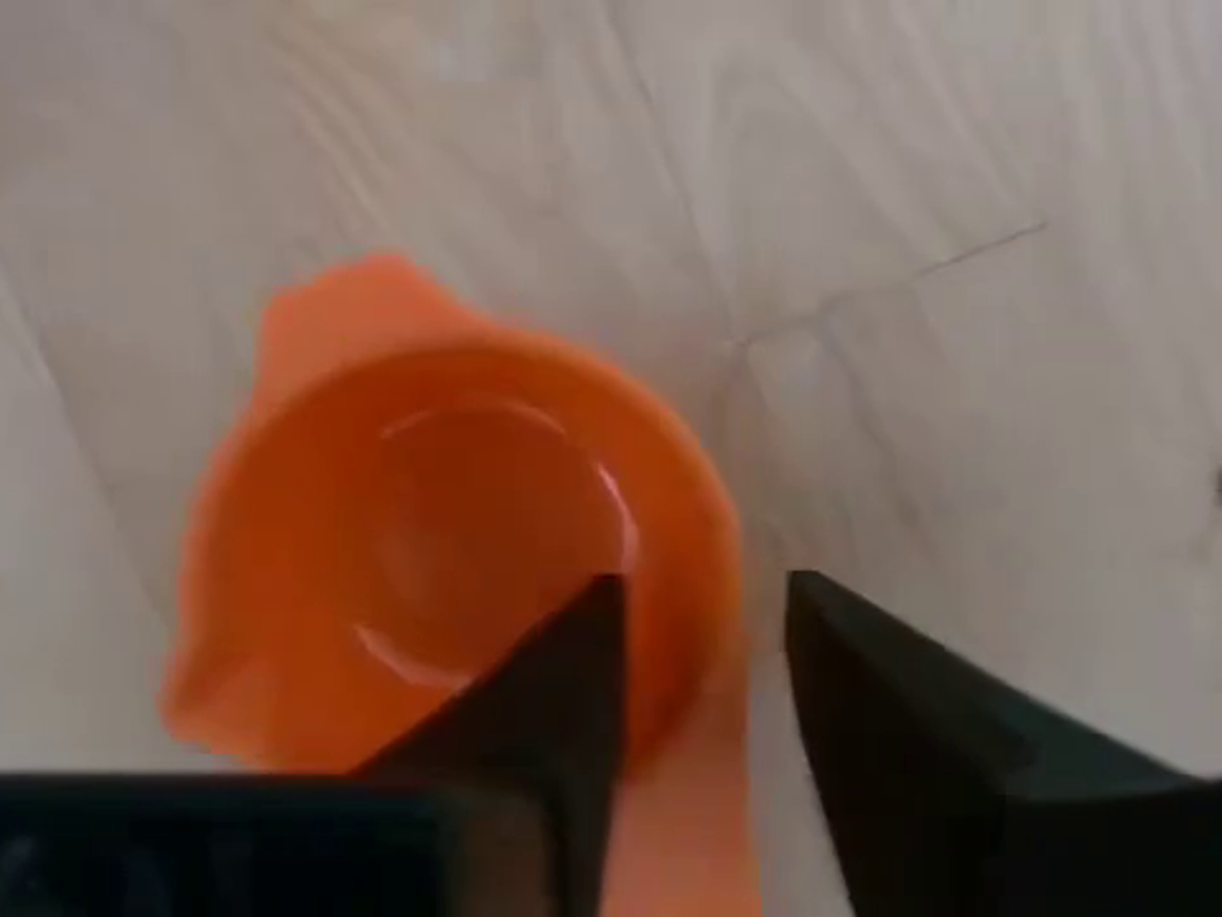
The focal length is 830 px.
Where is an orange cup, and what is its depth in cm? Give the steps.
Location: (456, 469)
Opposite edges: (213, 469), (720, 662)
Apparent span = √((720 − 213)² + (662 − 469)²) = 542 px
True span ≈ 6.6 cm
Depth = focal length × true span ÷ apparent span = 830 × 6.6 ÷ 542 = 10.1 cm
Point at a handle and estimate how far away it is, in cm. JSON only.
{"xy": [372, 309], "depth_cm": 11.5}
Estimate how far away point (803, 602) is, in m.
0.10
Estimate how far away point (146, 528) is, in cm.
12.0
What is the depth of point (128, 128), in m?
0.12
